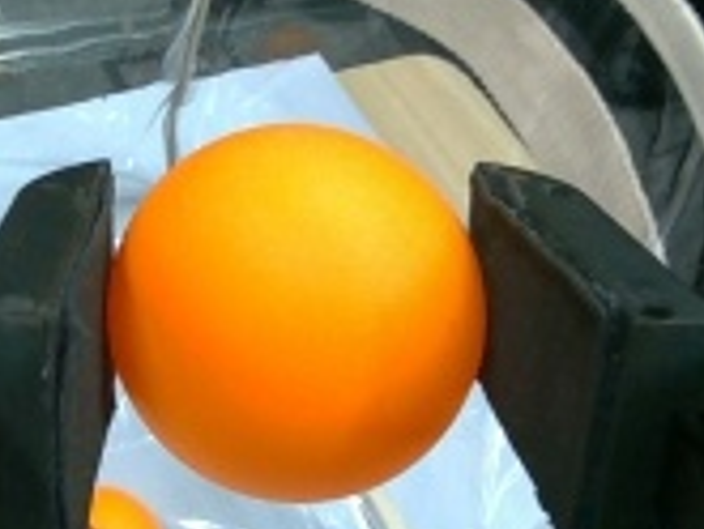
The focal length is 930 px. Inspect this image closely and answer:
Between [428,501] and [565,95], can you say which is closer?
[565,95]

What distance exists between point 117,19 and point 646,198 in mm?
194

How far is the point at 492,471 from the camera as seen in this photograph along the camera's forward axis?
370 millimetres

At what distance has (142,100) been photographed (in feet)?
1.36

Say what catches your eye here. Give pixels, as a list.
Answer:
- orange ball [296,309]

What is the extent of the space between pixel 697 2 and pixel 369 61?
46.49 inches

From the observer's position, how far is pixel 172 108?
0.36 meters

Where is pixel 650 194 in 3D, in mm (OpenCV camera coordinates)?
(66, -16, 219)

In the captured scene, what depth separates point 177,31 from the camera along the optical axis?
1.027ft

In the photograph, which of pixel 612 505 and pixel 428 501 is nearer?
pixel 612 505

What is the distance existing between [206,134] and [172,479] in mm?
166

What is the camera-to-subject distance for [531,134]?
258 millimetres

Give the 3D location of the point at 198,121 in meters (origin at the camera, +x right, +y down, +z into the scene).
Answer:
(-0.072, -0.067, 0.423)

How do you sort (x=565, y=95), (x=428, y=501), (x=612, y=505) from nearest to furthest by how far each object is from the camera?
(x=612, y=505) → (x=565, y=95) → (x=428, y=501)

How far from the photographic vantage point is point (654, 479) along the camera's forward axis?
0.08m

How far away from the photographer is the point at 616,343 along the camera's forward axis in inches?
2.91

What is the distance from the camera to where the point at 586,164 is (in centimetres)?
24.1

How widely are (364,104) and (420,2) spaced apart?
22.6 cm
